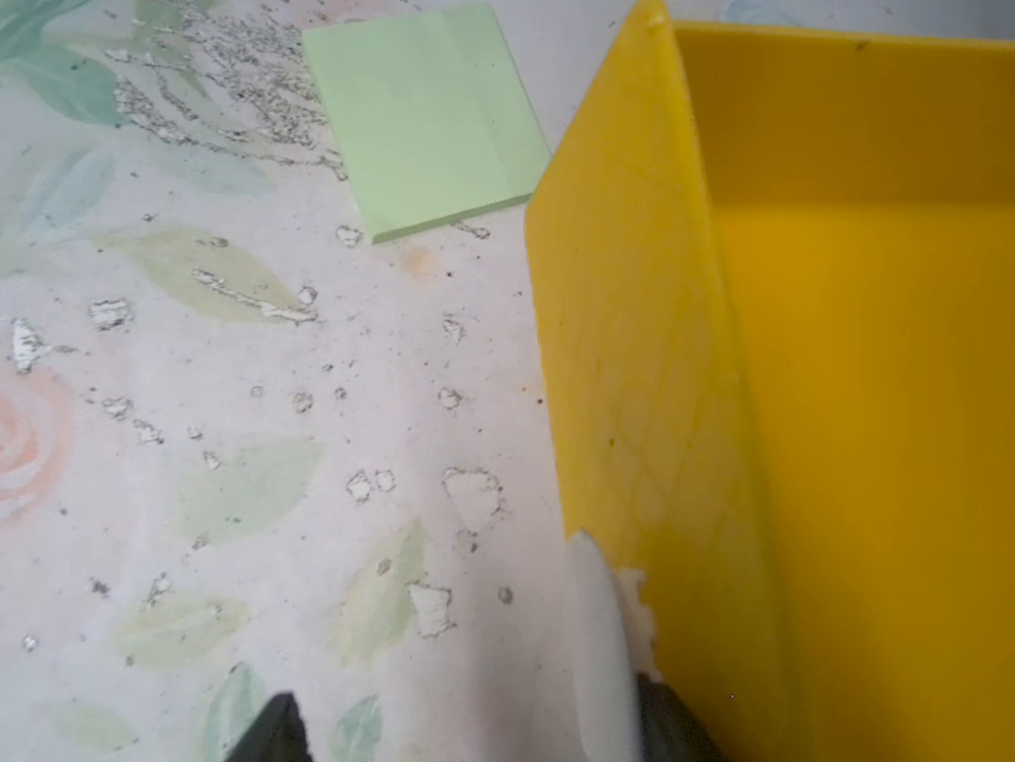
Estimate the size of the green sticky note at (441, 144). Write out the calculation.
Physical span ≈ 8.4 cm
Edges: (395, 14), (467, 217)
Span in pixels = √((467 - 395)² + (217 - 14)²) = 215 px
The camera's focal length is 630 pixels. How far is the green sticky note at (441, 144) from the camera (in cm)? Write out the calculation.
Depth = focal length · physical span / span in pixels = 630 · 8.4 / 215 = 24.6 cm
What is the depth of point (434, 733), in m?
0.192
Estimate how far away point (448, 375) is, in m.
0.222
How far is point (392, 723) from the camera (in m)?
0.190
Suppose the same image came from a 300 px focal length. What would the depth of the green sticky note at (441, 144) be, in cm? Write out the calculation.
Depth = focal length · physical span / span in pixels = 300 · 8.4 / 215 = 11.7 cm
